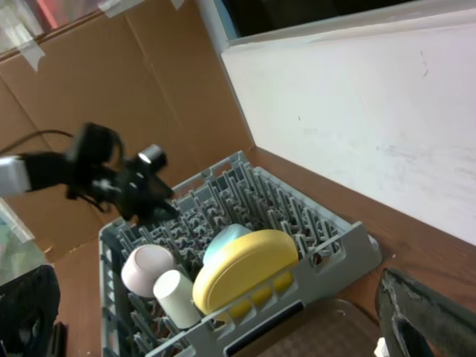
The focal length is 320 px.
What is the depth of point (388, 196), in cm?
65.7
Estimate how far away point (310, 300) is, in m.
0.531
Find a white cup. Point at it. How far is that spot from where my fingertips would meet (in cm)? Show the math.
Where the fingertips would meet: pixel (212, 295), depth ≈ 9.5 cm
White cup: pixel (151, 259), depth ≈ 67.0 cm
Forward = object depth - fingertip depth = 67.0 - 9.5 = 57.5 cm
Right of the fingertips ≈ -12.9 cm
Down from the fingertips ≈ 13.6 cm
Total distance = √(forward² + right² + down²) = √(57.5² + (-12.9)² + 13.6²) = 60.5 cm
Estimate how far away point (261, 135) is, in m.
1.103
